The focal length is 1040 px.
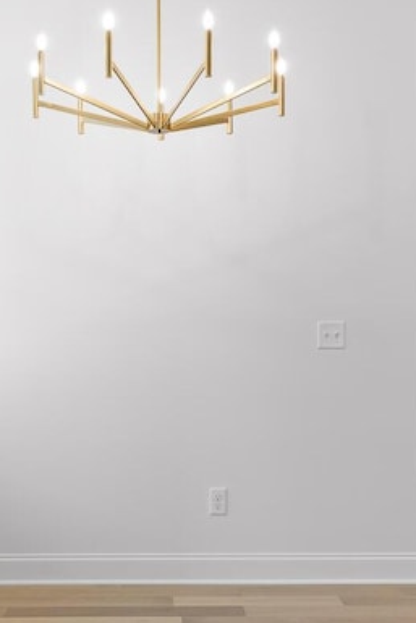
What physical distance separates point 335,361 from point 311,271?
0.40 m

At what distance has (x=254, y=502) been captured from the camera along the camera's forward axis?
176 inches

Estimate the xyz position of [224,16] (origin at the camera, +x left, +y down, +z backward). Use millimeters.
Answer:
(-67, -1269, -4524)

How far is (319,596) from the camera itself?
13.9 feet

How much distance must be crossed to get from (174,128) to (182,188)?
0.91 metres

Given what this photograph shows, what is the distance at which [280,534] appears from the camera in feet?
14.7

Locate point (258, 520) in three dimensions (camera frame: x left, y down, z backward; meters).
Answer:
(-0.21, 0.90, -4.48)

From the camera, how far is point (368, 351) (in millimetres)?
4521

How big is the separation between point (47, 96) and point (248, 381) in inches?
59.3

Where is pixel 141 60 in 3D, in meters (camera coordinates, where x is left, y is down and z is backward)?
(0.29, -1.08, -4.49)

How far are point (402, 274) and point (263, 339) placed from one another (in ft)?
2.18

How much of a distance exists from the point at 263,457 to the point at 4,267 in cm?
138

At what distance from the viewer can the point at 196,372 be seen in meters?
4.48

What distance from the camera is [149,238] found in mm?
4485

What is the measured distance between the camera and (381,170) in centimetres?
454

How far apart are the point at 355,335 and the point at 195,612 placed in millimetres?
1366

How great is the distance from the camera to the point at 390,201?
454 centimetres

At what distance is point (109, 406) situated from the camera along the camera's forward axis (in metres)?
4.46
